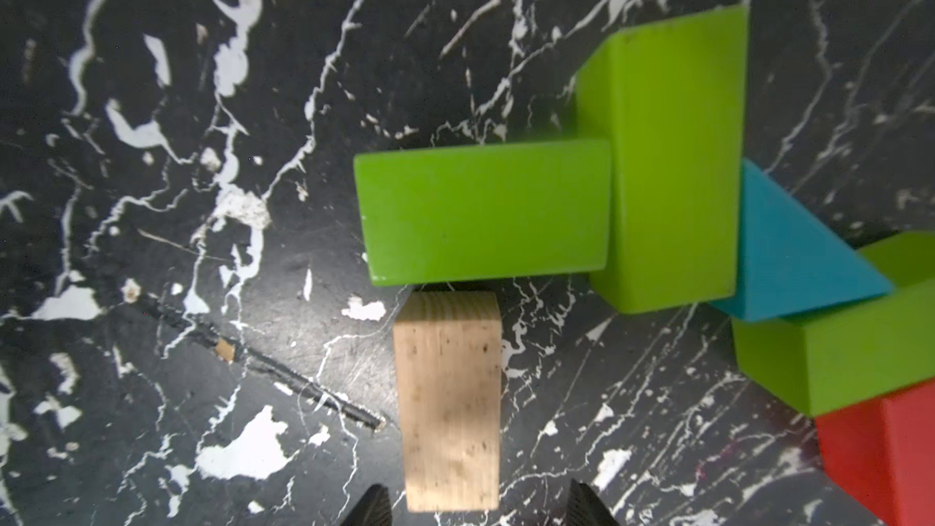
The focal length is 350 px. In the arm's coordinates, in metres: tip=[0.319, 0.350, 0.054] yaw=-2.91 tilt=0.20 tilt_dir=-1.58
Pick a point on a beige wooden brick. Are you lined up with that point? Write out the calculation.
Beige wooden brick: at (447, 398)
Spot straight below the gripper: (483, 469)
Gap right in the picture ≈ -0.011 m
Gap up in the picture ≈ 0.023 m
Picture right, in the arm's axes = (cos(yaw), sin(yaw)) = (cos(-2.91), sin(-2.91)) = (-0.973, -0.230)
Picture up, in the arm's axes = (-sin(yaw), cos(yaw)) = (0.230, -0.973)
Move = gap right · picture right + gap up · picture up = -0.011 · (-0.973, -0.230) + 0.023 · (0.230, -0.973) = (0.016, -0.020) m
Goal = tip + move = (0.319, 0.350) + (0.016, -0.020) = (0.335, 0.330) m
Distance to move = √(0.016² + (-0.020)²) = 0.026 m
Lined up (within 0.02 m)? 0.026 ≥ 0.02, so no
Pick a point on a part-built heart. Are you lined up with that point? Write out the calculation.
Part-built heart: at (670, 152)
Spot straight below the gripper: (483, 469)
Gap right in the picture ≈ 0.044 m
Gap up in the picture ≈ 0.084 m
Picture right, in the arm's axes = (cos(yaw), sin(yaw)) = (cos(-2.91), sin(-2.91)) = (-0.973, -0.230)
Picture up, in the arm's axes = (-sin(yaw), cos(yaw)) = (0.230, -0.973)
Move = gap right · picture right + gap up · picture up = 0.044 · (-0.973, -0.230) + 0.084 · (0.230, -0.973) = (-0.023, -0.092) m
Goal = tip + move = (0.319, 0.350) + (-0.023, -0.092) = (0.296, 0.258) m
Distance to move = √((-0.023)² + (-0.092)²) = 0.095 m
Lined up (within 0.02 m)? 0.095 ≥ 0.02, so no
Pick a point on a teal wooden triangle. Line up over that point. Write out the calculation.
Teal wooden triangle: at (788, 253)
Spot straight below the gripper: (483, 469)
Gap right in the picture ≈ 0.078 m
Gap up in the picture ≈ 0.063 m
Picture right, in the arm's axes = (cos(yaw), sin(yaw)) = (cos(-2.91), sin(-2.91)) = (-0.973, -0.230)
Picture up, in the arm's axes = (-sin(yaw), cos(yaw)) = (0.230, -0.973)
Move = gap right · picture right + gap up · picture up = 0.078 · (-0.973, -0.230) + 0.063 · (0.230, -0.973) = (-0.061, -0.079) m
Goal = tip + move = (0.319, 0.350) + (-0.061, -0.079) = (0.258, 0.271) m
Distance to move = √((-0.061)² + (-0.079)²) = 0.100 m
Already lined up (within 0.02 m)? 0.100 ≥ 0.02, so no
